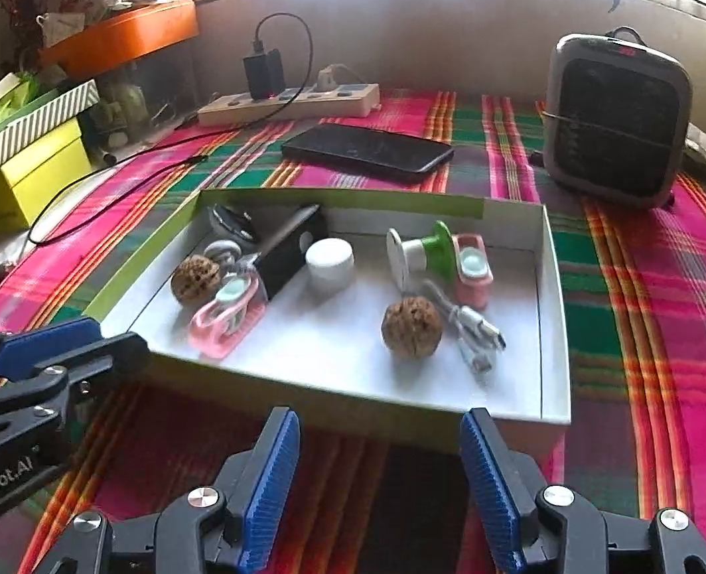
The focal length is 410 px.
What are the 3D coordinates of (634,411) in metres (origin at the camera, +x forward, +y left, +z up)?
(0.152, -0.132, -0.057)

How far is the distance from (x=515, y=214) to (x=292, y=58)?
53.3 centimetres

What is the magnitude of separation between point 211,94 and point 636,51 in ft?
2.22

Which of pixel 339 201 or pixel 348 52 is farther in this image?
pixel 348 52

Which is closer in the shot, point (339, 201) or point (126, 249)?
point (339, 201)

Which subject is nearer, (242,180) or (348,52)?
(242,180)

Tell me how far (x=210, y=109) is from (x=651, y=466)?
0.62m

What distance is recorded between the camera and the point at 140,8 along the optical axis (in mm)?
435

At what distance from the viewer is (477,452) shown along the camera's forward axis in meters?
0.09

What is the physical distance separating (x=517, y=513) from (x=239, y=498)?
0.06 metres

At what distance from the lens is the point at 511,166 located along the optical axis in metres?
0.34

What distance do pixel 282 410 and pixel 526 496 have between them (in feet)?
0.23

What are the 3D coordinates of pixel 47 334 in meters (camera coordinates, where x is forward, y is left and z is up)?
(0.139, 0.132, -0.018)

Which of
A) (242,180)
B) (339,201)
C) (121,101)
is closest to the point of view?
(339,201)

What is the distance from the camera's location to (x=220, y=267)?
0.794ft

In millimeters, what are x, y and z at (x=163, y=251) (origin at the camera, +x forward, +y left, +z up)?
(254, 128, 25)

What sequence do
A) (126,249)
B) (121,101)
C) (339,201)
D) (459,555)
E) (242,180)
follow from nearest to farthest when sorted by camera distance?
(459,555)
(339,201)
(126,249)
(242,180)
(121,101)

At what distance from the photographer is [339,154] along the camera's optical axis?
0.36m

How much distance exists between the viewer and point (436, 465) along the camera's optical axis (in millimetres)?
152

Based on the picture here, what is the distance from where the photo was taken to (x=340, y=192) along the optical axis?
10.08 inches

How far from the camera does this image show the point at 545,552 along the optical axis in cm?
5.9

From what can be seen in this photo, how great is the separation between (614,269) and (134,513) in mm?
302

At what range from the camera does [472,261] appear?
0.678 ft
